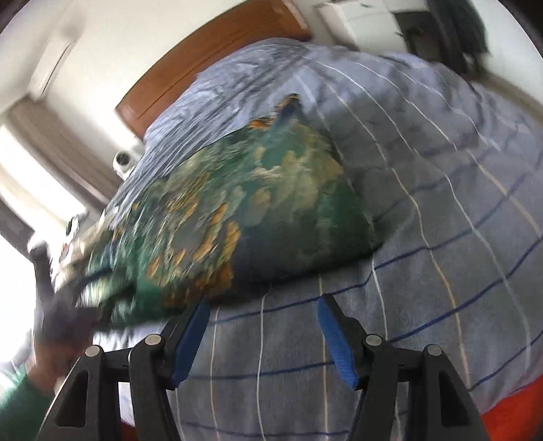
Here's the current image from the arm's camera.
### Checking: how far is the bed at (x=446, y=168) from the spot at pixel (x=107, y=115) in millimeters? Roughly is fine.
about 2538 mm

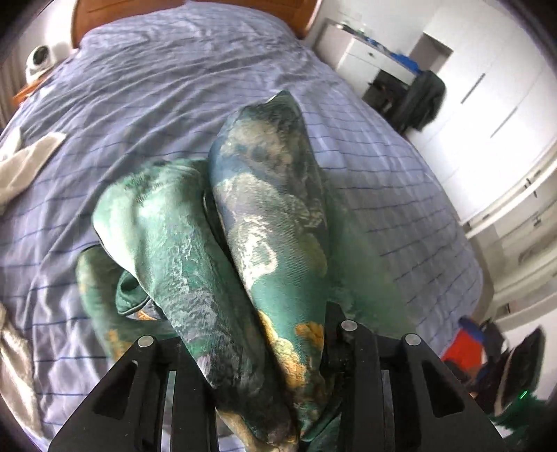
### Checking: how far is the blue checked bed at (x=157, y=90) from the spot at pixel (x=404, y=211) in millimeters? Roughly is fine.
about 629 mm

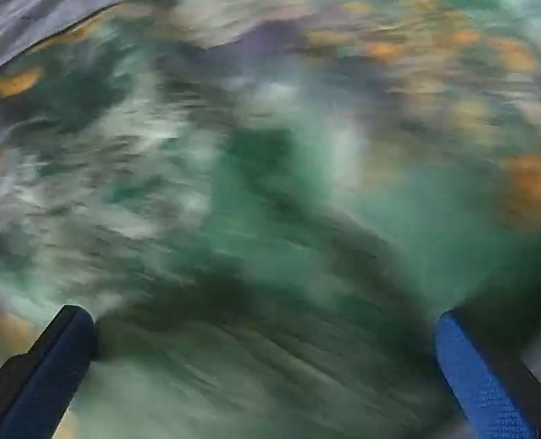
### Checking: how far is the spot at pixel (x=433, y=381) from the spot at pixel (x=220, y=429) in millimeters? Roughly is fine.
about 62 mm

